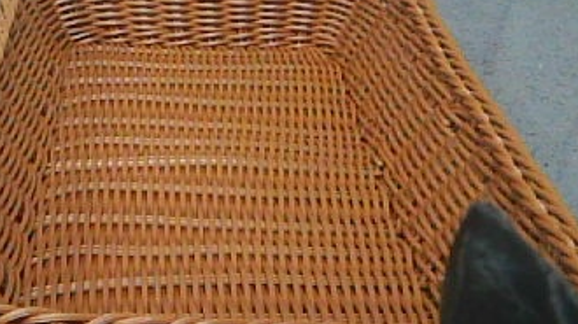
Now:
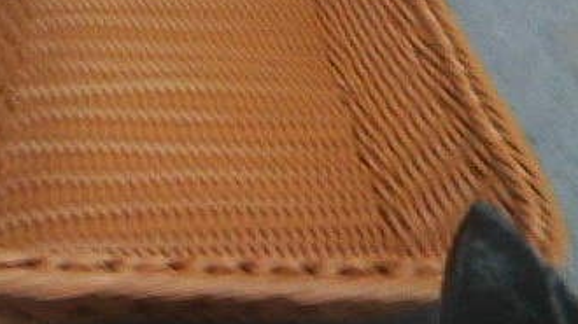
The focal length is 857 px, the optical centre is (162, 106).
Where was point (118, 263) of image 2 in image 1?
out of view
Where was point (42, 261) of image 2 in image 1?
[82, 322]
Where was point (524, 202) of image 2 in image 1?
[577, 274]
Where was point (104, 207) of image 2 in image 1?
[140, 279]
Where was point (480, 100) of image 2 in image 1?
[523, 172]
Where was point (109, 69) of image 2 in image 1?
[143, 144]
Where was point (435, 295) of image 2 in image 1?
out of view
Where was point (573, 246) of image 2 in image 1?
out of view
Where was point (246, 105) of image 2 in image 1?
[281, 182]
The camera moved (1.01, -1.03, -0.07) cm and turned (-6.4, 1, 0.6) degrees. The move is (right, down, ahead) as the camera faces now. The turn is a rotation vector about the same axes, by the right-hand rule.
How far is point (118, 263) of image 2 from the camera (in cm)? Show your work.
Match in image 1: out of view, so can't triangulate
Estimated depth ≈ 26.7 cm
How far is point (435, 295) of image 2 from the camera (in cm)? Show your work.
Match in image 1: out of view, so can't triangulate
Estimated depth ≈ 26.9 cm
